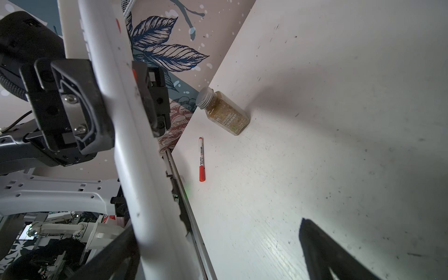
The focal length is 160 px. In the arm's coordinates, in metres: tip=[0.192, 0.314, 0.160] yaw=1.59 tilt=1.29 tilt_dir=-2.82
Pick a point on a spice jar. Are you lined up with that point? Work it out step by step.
Spice jar: at (223, 112)
Where the gripper would land if lowered straight down: (221, 227)
Offset right in the picture: about -0.075 m
Offset up in the picture: about 0.215 m
Picture right, in the arm's axes = (cos(yaw), sin(yaw)) = (cos(1.59), sin(1.59)) = (-0.019, 1.000)
Picture up, in the arm's axes = (-sin(yaw), cos(yaw)) = (-1.000, -0.019)
Move = offset right * picture right + offset up * picture up = -0.075 * (-0.019, 1.000) + 0.215 * (-1.000, -0.019) = (-0.214, -0.079) m
New position = tip + move = (0.192, 0.314) + (-0.214, -0.079) = (-0.022, 0.235) m
Distance to move = sqrt((-0.214)^2 + (-0.079)^2) = 0.228 m
Lined up (within 0.02 m)? 0.228 >= 0.02, so no
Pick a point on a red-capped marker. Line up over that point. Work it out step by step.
Red-capped marker: at (201, 159)
Where the gripper would land if lowered straight down: (221, 227)
Offset right in the picture: about -0.225 m
Offset up in the picture: about 0.209 m
Picture right, in the arm's axes = (cos(yaw), sin(yaw)) = (cos(1.59), sin(1.59)) = (-0.019, 1.000)
Picture up, in the arm's axes = (-sin(yaw), cos(yaw)) = (-1.000, -0.019)
Move = offset right * picture right + offset up * picture up = -0.225 * (-0.019, 1.000) + 0.209 * (-1.000, -0.019) = (-0.205, -0.229) m
New position = tip + move = (0.192, 0.314) + (-0.205, -0.229) = (-0.013, 0.085) m
Distance to move = sqrt((-0.205)^2 + (-0.229)^2) = 0.307 m
Lined up before the move (within 0.02 m)? 0.307 >= 0.02, so no
